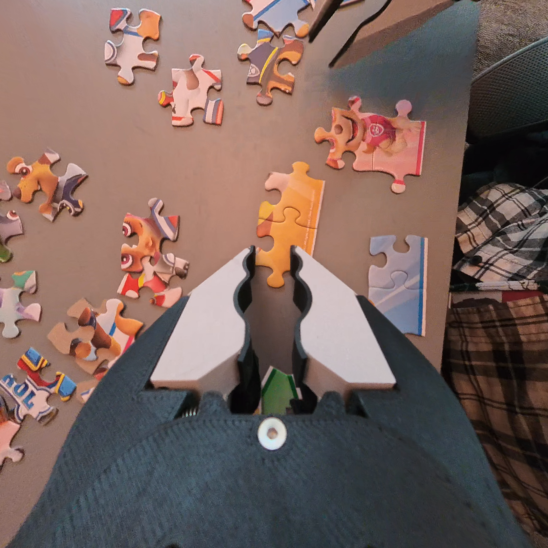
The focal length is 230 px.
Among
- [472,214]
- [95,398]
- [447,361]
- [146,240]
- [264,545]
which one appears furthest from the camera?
[472,214]

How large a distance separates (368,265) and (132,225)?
0.161 meters

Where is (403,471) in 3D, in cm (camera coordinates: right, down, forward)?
(2.5, 3.8, 4.4)

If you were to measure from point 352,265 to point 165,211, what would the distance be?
132 millimetres

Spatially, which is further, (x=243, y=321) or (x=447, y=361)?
(x=447, y=361)

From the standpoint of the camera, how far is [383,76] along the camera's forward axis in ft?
0.524

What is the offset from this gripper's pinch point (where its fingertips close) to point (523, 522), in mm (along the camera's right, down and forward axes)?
(265, 279, 92)

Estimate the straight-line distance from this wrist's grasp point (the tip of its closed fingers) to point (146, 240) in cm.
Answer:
8.5

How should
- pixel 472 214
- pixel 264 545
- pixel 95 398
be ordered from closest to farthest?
1. pixel 264 545
2. pixel 95 398
3. pixel 472 214

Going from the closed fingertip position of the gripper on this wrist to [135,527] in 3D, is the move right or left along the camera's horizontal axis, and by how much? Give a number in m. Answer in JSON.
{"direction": "left", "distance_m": 0.023}

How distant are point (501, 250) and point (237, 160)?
0.916 feet

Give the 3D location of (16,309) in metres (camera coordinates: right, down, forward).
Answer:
(-0.167, 0.023, 0.150)

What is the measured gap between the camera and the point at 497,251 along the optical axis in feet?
0.786

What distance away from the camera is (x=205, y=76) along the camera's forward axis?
15.6 cm

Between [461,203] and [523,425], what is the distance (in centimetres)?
23.5

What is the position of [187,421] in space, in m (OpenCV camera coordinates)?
(-0.019, 0.033, 0.051)

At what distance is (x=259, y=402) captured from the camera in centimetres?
15.1

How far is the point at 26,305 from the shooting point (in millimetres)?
151

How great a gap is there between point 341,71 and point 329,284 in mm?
158

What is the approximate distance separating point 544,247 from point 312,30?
26.8cm

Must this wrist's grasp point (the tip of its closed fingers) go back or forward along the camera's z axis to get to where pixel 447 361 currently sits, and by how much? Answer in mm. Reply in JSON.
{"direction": "forward", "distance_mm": 98}

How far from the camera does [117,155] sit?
155 mm

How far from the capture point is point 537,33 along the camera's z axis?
2.999 feet

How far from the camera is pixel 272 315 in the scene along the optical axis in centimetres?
15.4

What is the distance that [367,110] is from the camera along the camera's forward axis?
15.9 centimetres

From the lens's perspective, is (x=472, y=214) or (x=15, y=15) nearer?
(x=15, y=15)

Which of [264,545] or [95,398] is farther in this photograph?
[95,398]
